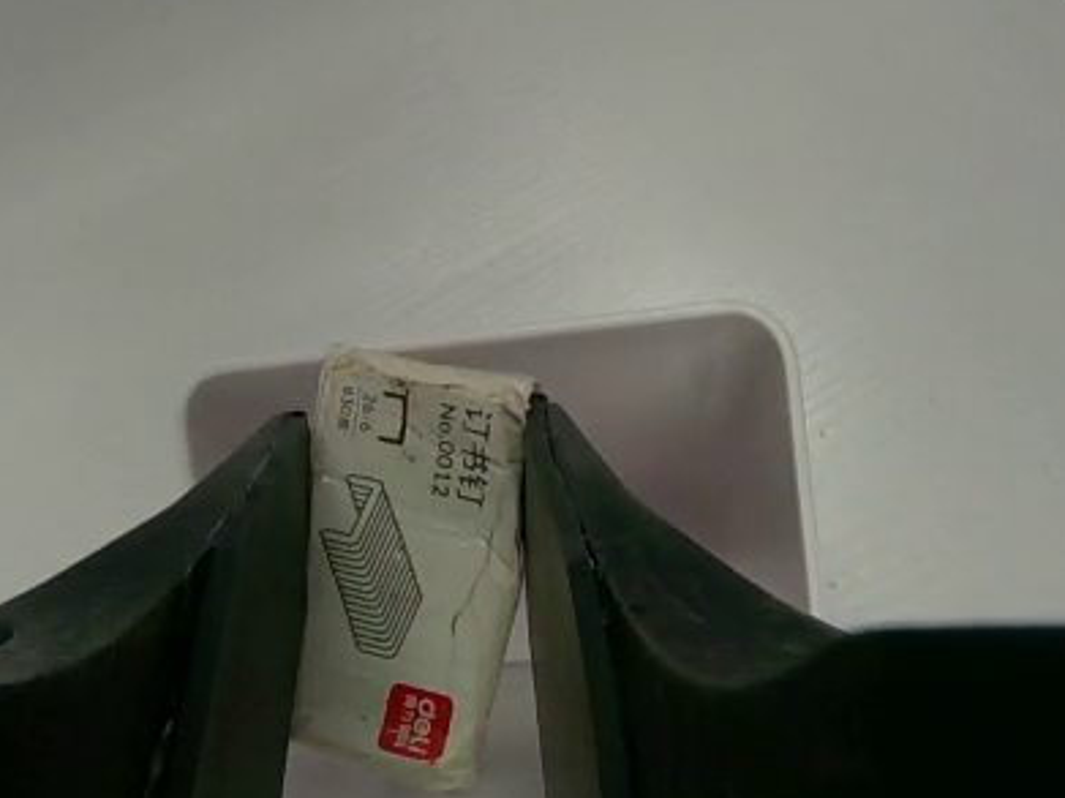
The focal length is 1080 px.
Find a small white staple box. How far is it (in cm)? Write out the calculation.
Location: (409, 586)
Endpoints: (398, 771), (426, 364)
Apparent span = √((426 - 398)² + (771 - 364)²) = 408 px
True span ≈ 5.1 cm
Depth = focal length · true span / apparent span = 1080 · 5.1 / 408 = 13.5 cm
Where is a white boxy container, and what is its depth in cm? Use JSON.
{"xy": [734, 428], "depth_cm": 17.3}
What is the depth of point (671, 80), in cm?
32.7
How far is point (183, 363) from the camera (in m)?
0.318
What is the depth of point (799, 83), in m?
0.319
